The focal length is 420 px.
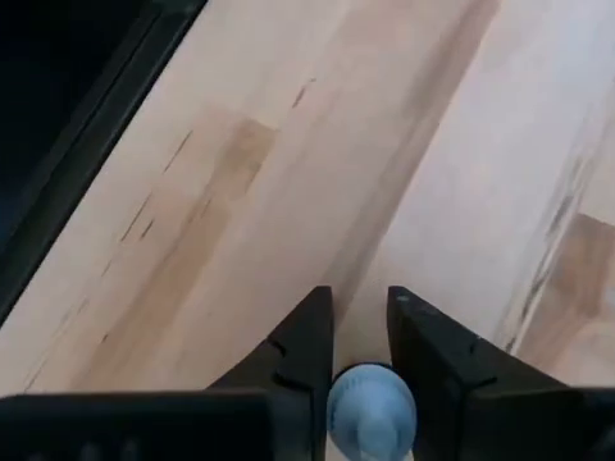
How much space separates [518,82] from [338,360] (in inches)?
3.80

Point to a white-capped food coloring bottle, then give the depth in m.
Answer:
[370, 409], 0.074 m

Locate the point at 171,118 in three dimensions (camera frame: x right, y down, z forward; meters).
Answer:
(-0.045, -0.037, 0.140)

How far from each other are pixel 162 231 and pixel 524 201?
10.7cm

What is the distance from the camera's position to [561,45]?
121mm

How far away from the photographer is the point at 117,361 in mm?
123

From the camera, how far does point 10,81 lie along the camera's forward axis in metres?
0.16

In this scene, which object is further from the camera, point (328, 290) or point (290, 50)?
point (290, 50)

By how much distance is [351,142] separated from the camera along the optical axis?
12.6 centimetres

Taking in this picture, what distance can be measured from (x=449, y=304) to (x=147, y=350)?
8.7 centimetres

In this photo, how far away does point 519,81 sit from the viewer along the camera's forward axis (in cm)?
12.1

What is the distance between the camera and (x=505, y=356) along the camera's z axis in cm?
6.7

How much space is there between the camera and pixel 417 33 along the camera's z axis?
0.430ft

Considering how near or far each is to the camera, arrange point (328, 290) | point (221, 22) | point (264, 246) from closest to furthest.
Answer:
point (328, 290)
point (264, 246)
point (221, 22)

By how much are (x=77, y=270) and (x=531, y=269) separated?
0.440 ft

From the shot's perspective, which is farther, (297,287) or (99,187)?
(99,187)

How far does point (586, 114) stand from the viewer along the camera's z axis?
0.12m

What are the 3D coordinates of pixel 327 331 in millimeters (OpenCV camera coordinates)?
(4, 20, 81)
